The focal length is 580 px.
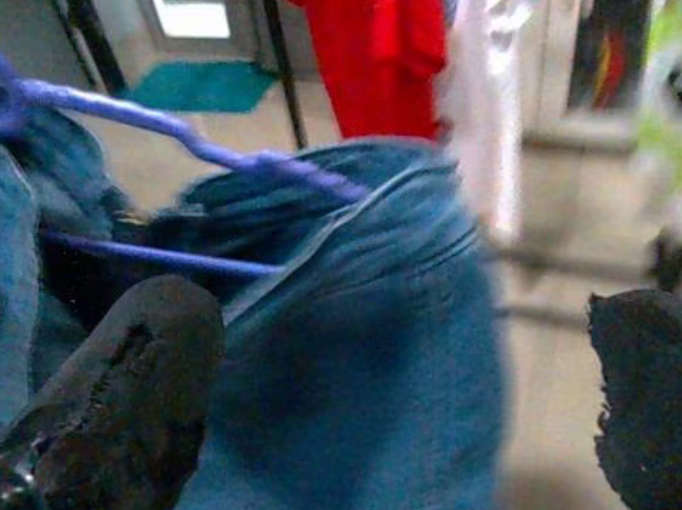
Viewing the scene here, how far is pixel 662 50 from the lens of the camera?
2.448 feet

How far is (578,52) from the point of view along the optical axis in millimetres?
1142

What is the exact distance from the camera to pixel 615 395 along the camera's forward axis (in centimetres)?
9.1

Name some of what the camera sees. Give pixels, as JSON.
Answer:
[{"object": "hanger", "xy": [123, 110]}]

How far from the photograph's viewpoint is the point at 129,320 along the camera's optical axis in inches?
3.09

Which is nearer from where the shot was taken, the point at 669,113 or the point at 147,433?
the point at 147,433

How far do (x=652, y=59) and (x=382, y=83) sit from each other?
379mm

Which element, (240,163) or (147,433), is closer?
(147,433)

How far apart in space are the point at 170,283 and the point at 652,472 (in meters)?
0.076

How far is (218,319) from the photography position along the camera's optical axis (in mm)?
96

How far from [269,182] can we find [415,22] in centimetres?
52.4

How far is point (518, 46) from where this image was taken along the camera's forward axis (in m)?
0.654

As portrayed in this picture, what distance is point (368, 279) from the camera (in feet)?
0.606

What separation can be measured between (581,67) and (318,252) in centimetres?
117.1

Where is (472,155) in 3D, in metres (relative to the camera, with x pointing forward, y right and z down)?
(0.782, 0.181, -0.138)

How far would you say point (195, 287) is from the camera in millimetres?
93

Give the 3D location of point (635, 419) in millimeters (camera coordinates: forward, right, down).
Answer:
(85, 45, 25)

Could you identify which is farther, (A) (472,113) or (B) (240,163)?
(A) (472,113)
